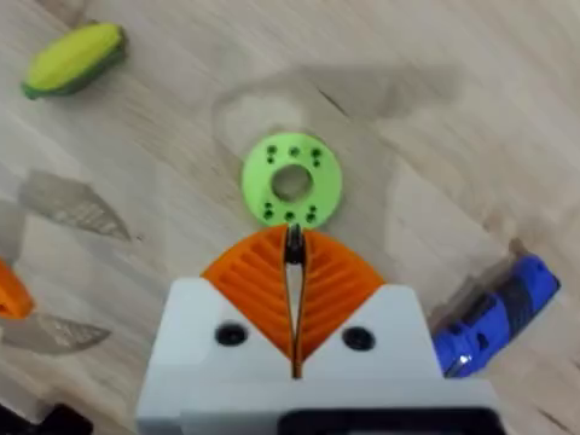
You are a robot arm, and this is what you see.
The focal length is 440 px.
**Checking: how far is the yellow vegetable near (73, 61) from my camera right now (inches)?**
13.1 inches

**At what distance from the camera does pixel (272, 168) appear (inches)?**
14.9 inches

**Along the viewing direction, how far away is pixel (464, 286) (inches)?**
17.6 inches

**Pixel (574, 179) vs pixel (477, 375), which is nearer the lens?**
pixel (574, 179)

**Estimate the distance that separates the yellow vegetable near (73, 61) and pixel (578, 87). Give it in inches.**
16.5 inches

